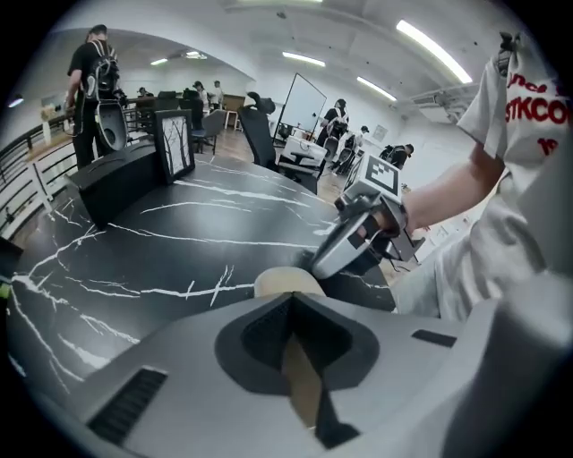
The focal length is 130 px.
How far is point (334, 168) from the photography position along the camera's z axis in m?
3.816

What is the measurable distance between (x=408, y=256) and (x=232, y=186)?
37.0 cm

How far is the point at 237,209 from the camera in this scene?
25.3cm

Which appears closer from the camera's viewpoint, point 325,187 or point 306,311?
point 306,311

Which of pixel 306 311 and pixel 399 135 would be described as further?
pixel 399 135

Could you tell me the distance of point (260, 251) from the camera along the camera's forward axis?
0.203 m

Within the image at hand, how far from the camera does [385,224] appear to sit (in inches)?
6.12

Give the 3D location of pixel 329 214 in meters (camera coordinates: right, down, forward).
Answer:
(0.109, -0.035, 0.366)

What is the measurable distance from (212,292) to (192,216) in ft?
0.457

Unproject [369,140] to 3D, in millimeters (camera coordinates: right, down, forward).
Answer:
(2697, -2928, 3748)

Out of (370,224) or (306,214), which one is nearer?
(370,224)

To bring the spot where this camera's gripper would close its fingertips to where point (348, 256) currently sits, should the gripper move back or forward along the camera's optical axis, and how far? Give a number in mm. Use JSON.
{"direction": "forward", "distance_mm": 41}

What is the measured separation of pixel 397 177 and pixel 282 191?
0.275 meters

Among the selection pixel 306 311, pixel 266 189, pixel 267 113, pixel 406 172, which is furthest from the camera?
pixel 406 172

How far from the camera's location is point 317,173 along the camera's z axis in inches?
63.68

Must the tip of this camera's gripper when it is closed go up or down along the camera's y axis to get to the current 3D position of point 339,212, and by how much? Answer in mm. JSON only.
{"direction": "up", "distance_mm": 78}

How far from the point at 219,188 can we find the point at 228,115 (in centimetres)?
523.5

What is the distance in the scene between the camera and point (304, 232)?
0.273 m

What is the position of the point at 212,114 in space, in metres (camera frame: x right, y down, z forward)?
(-1.054, -1.537, 1.386)

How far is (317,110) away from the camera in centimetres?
233.7

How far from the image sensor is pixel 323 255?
0.163 meters

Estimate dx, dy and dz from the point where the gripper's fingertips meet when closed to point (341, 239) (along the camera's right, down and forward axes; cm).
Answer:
(5.4, -3.9, 4.5)

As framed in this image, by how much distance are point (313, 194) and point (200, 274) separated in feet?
1.227

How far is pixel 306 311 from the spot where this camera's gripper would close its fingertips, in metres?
0.024

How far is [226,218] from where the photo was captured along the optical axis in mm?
227

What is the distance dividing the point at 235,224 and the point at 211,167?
240 millimetres

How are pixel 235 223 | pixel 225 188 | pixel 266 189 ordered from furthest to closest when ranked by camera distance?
pixel 266 189, pixel 225 188, pixel 235 223
